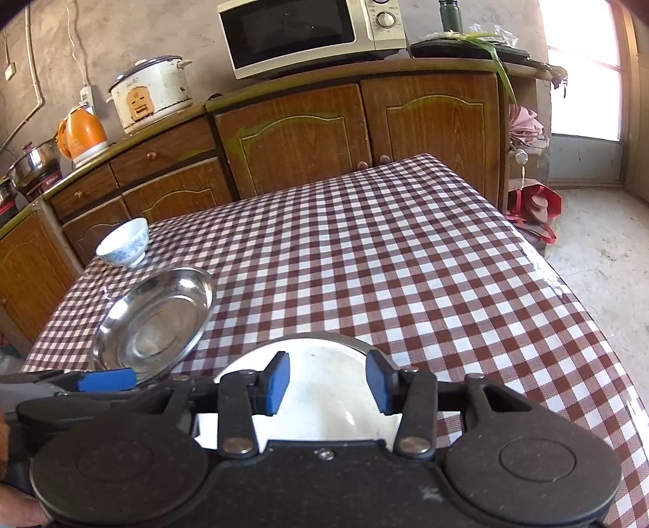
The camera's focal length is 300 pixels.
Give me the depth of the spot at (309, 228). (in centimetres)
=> 49.0
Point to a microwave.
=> (312, 34)
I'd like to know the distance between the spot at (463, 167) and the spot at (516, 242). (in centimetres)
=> 47.4
